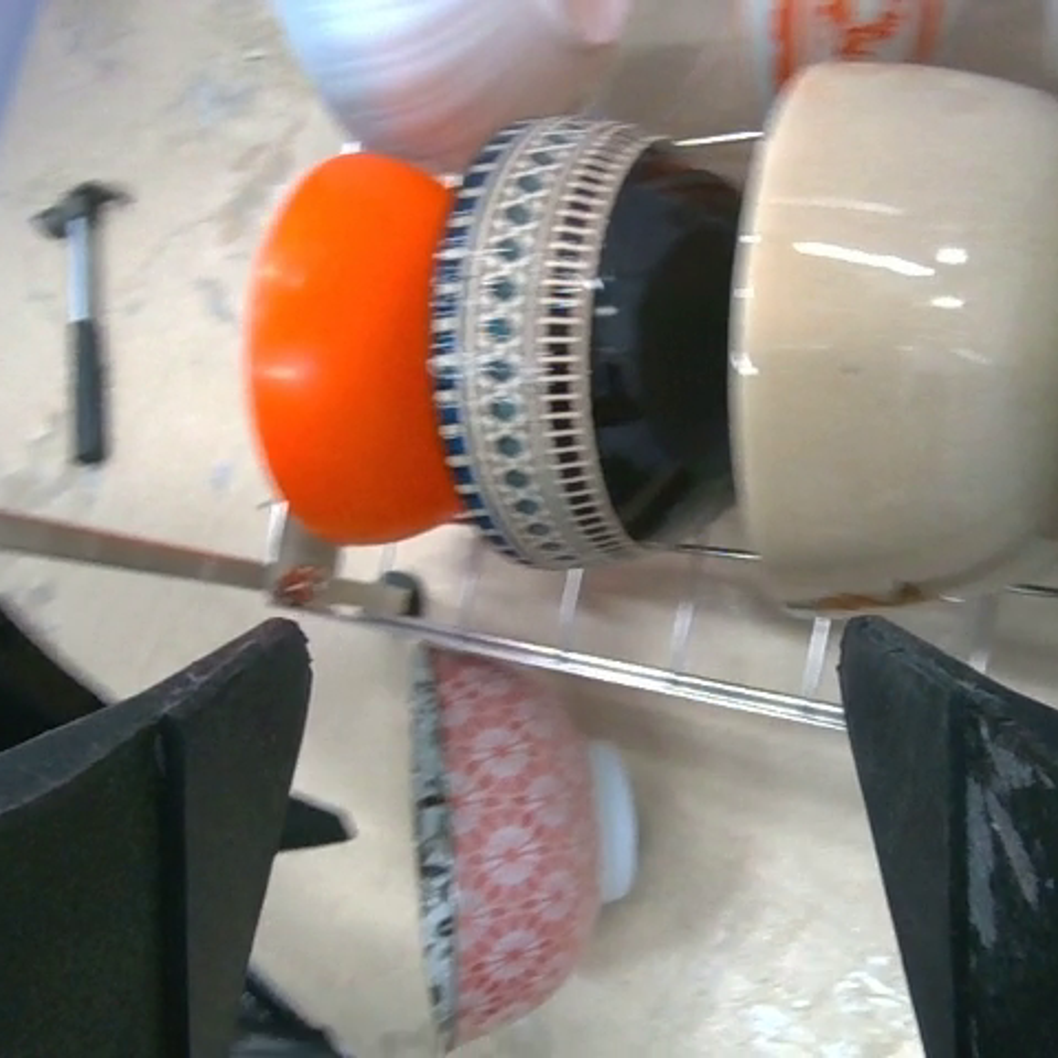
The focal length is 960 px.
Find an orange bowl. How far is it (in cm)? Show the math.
Pixel: (338, 320)
Edge pixels: (346, 155), (354, 543)
Span in pixels = sqrt((354 - 346)^2 + (543 - 155)^2) = 388 px
Actual span ≈ 9.8 cm
Depth = focal length * actual span / span in pixels = 960 * 9.8 / 388 = 24.2 cm
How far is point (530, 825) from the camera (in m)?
0.25
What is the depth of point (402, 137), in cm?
27.1
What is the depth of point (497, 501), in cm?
20.9
